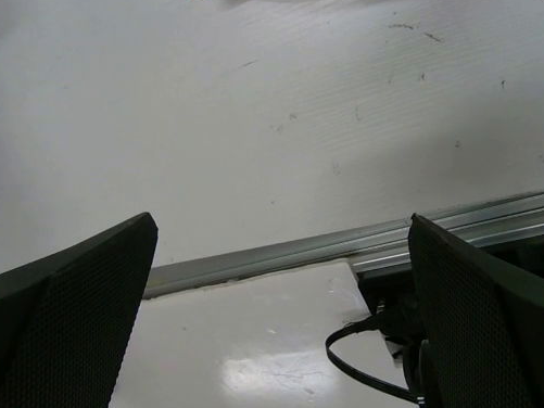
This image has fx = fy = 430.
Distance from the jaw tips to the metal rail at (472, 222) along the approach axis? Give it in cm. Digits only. 9.6
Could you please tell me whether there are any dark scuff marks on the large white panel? Yes, there are
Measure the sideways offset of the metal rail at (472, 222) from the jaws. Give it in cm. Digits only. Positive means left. -14.0
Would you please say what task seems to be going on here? The exact task isn't clear, but an open gripper is positioned over white surfaces and nothing is seen held in it.
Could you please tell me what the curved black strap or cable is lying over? The glossy white surface
